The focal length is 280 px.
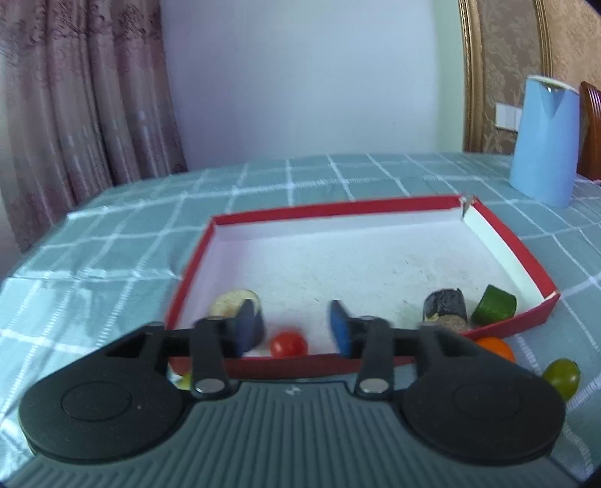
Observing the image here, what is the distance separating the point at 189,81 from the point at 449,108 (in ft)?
3.57

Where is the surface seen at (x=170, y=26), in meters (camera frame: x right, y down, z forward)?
(-0.553, -0.953, 0.898)

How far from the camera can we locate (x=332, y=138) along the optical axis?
41.85 inches

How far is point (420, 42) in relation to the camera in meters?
0.78

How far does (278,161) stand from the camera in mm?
589

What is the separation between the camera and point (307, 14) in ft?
2.67

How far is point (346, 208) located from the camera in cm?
31.4

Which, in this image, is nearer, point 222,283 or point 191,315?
point 191,315

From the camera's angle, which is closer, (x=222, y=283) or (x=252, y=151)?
(x=222, y=283)

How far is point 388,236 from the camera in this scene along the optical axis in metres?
0.30

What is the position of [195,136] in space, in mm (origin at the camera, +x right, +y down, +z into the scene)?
(-452, -471, 1177)

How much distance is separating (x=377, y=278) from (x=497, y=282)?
0.13 meters

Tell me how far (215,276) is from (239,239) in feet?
0.21

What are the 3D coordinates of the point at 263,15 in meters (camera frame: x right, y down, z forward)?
(-0.117, -0.877, 0.841)

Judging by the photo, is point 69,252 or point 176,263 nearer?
point 176,263

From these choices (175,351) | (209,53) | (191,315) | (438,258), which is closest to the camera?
(175,351)

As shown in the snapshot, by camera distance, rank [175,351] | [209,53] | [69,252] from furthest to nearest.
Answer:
[209,53] > [69,252] > [175,351]

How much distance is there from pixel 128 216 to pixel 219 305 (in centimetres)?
34.4

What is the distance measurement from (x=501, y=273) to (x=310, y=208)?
0.22m

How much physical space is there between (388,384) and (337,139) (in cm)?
110.3

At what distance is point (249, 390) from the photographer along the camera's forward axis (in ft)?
0.19

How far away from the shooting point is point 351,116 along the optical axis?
3.278 feet

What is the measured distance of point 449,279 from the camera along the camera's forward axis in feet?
0.77
